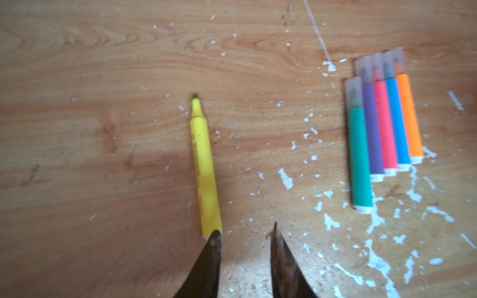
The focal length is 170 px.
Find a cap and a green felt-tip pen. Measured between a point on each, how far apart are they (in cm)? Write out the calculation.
Cap: pixel (353, 86), depth ≈ 18.8 cm
Green felt-tip pen: pixel (356, 121), depth ≈ 17.5 cm
Gap across the image ≈ 3.9 cm
Depth gap = 18.8 - 17.5 = 1.3 cm
Straight-line distance = √(gap across the image² + depth gap²) = √(3.9² + 1.3²) = 4.1 cm
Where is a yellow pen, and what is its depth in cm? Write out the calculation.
Pixel: (211, 220)
Opposite edges: (194, 166), (212, 163)
Size in the image = √((212 - 194)² + (166 - 163)²) = 18 px
Real size ≈ 1.5 cm
Depth = focal length × real size / size in the image = 170 × 1.5 / 18 = 14.2 cm
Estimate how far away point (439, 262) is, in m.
0.164
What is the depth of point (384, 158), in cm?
16.9
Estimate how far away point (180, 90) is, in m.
0.169
